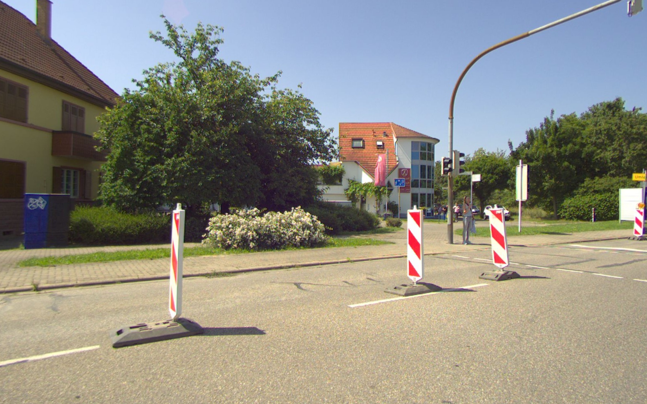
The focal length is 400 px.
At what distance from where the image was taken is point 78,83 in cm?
1961

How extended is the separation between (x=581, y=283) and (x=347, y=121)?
4046 centimetres

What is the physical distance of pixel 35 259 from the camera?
813cm

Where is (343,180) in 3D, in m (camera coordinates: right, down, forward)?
(2.03, -2.19, 42.37)

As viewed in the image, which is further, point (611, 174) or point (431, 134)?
point (431, 134)

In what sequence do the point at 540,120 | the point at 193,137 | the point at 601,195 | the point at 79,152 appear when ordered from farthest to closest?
the point at 540,120
the point at 601,195
the point at 79,152
the point at 193,137

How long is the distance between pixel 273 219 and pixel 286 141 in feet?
19.5

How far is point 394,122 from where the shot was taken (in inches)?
1779

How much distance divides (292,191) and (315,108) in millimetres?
5274

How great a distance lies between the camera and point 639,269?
8.61 meters

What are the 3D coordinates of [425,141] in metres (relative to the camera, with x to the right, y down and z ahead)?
(10.83, -6.24, 43.57)

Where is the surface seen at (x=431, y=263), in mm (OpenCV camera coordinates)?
(2368, 1304, 9077)

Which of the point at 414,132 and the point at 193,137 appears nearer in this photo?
the point at 193,137

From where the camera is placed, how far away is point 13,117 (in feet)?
51.5

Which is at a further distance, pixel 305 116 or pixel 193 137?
pixel 305 116

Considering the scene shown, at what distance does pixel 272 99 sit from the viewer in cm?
1852

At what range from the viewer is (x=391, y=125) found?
4423cm

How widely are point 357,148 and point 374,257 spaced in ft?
110

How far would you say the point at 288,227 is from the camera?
11886 millimetres

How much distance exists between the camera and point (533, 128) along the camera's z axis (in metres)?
39.7

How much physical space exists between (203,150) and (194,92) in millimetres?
3010

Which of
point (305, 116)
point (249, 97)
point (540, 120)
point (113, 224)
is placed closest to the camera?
point (113, 224)

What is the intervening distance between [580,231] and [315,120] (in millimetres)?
12918
